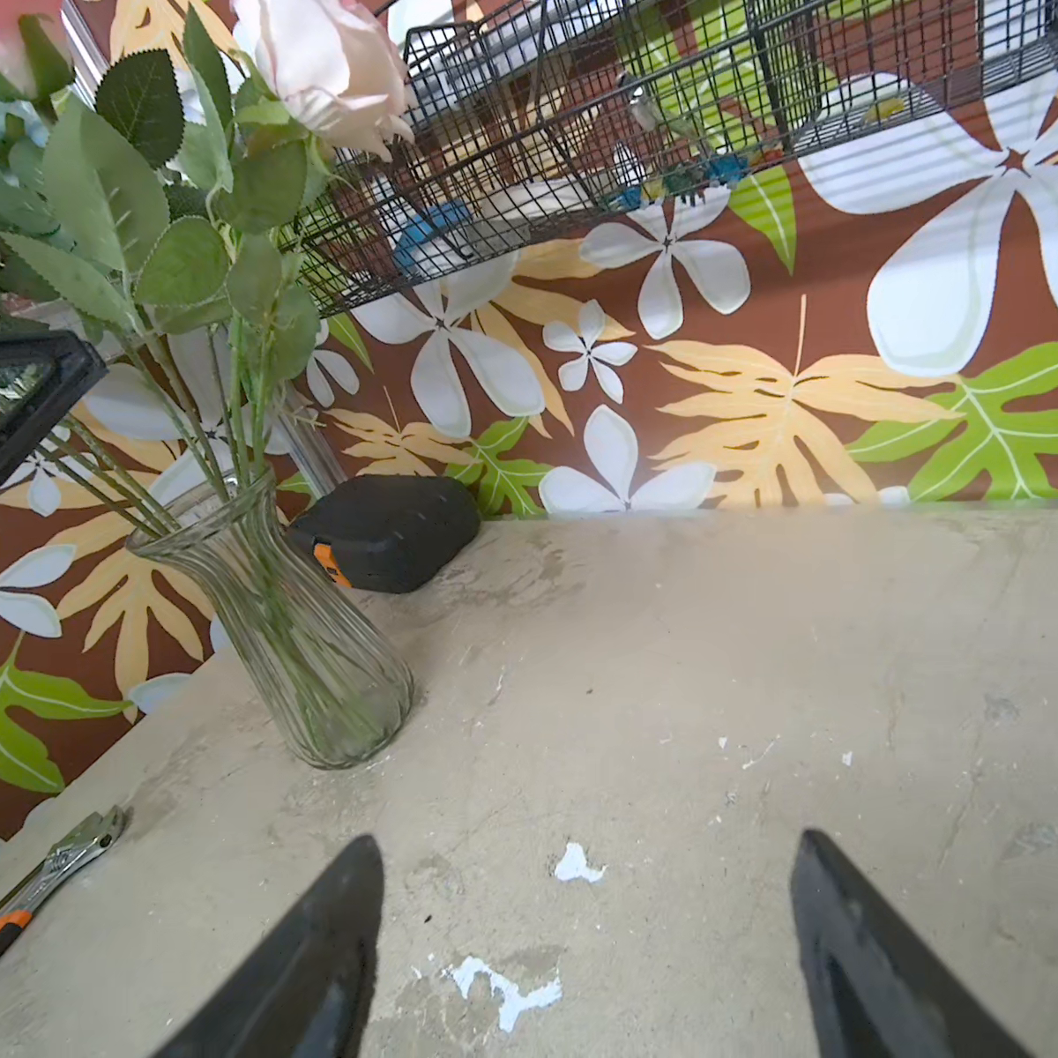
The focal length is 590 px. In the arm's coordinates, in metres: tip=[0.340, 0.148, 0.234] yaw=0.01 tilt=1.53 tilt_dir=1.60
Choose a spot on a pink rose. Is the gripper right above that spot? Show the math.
Pink rose: at (318, 46)
Going straight down, the gripper lands: below the picture
Offset right in the picture ≈ -0.060 m
Offset up in the picture ≈ 0.236 m
Picture right, in the arm's axes = (cos(yaw), sin(yaw)) = (cos(0.01), sin(0.01)) = (1.000, 0.010)
Picture up, in the arm's axes = (-sin(yaw), cos(yaw)) = (-0.010, 1.000)
Move = offset right × picture right + offset up × picture up = -0.060 × (1.000, 0.010) + 0.236 × (-0.010, 1.000) = (-0.062, 0.235) m
Goal = tip + move = (0.340, 0.148) + (-0.062, 0.235) = (0.278, 0.383) m
Distance to move = √((-0.062)² + 0.235²) = 0.243 m
Lined up (within 0.02 m)? 0.243 ≥ 0.02, so no
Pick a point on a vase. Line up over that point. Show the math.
Vase: at (336, 689)
Going straight down, the gripper lands: below the picture
Offset right in the picture ≈ -0.243 m
Offset up in the picture ≈ 0.266 m
Picture right, in the arm's axes = (cos(yaw), sin(yaw)) = (cos(0.01), sin(0.01)) = (1.000, 0.010)
Picture up, in the arm's axes = (-sin(yaw), cos(yaw)) = (-0.010, 1.000)
Move = offset right × picture right + offset up × picture up = -0.243 × (1.000, 0.010) + 0.266 × (-0.010, 1.000) = (-0.246, 0.264) m
Goal = tip + move = (0.340, 0.148) + (-0.246, 0.264) = (0.094, 0.412) m
Distance to move = √((-0.246)² + 0.264²) = 0.361 m
Already lined up (within 0.02 m)? 0.361 ≥ 0.02, so no
